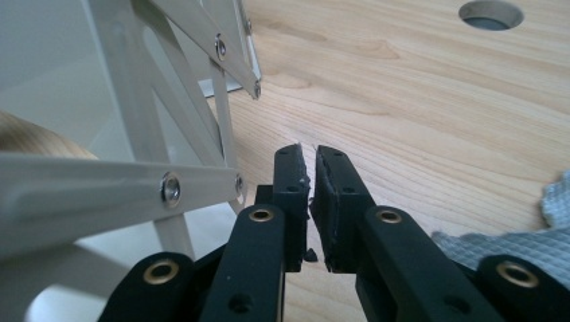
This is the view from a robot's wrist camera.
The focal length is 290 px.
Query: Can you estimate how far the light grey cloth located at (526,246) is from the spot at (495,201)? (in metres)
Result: That's roughly 0.072 metres.
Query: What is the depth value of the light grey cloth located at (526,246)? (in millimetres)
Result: The light grey cloth located at (526,246) sits about 100 millimetres away.
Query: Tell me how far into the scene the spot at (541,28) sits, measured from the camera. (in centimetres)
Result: Estimated at 23.6 centimetres.
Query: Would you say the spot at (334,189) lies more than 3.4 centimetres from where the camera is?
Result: Yes
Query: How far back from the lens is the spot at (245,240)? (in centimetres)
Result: 6.4 centimetres or so.
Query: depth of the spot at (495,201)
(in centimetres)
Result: 16.2 centimetres.
